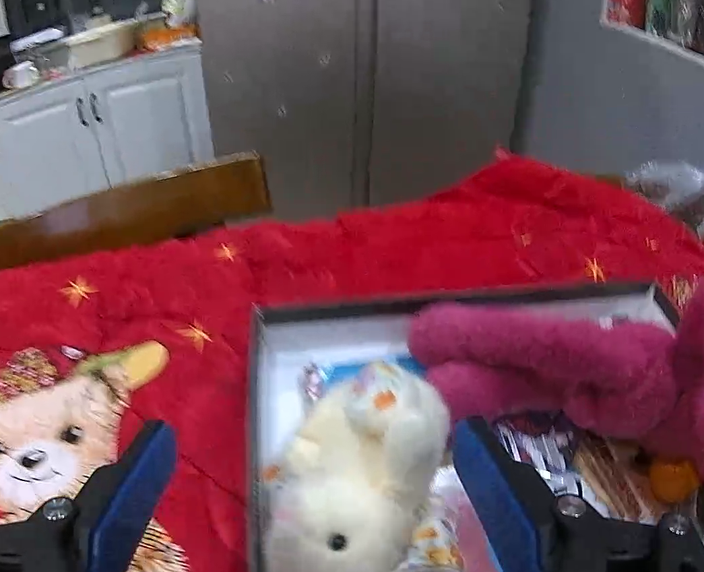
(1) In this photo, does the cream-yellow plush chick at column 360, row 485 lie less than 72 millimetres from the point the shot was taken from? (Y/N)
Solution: N
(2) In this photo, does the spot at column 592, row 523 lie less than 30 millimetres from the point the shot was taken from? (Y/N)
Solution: N
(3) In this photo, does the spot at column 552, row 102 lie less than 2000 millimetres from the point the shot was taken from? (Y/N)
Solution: Y
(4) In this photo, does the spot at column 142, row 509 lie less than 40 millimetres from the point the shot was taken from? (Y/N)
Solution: N
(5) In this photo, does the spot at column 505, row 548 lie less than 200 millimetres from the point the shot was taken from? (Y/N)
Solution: Y
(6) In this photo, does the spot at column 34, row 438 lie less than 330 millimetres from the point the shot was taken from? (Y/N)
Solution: Y
